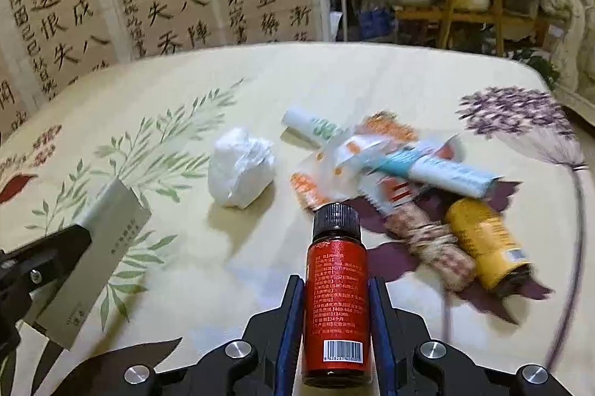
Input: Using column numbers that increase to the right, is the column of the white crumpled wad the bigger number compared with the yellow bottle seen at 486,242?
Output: No.
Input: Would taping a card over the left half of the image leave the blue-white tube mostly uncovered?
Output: Yes.
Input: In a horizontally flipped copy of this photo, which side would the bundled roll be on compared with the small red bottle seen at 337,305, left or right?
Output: Left.
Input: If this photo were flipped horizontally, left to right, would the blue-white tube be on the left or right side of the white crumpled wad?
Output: Left.
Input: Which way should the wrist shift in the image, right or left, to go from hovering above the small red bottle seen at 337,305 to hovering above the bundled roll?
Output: Right.
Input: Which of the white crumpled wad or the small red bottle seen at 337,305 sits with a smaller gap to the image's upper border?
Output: The white crumpled wad.
